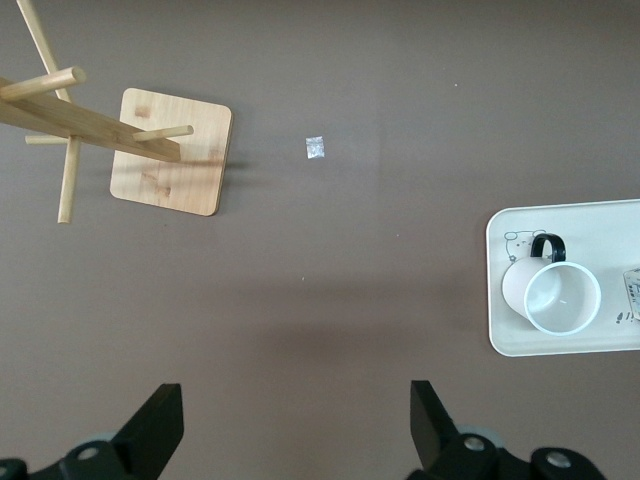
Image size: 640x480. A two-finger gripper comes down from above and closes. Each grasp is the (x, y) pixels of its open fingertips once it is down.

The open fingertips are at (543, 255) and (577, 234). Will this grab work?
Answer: No

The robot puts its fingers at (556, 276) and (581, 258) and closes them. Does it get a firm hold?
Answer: Yes

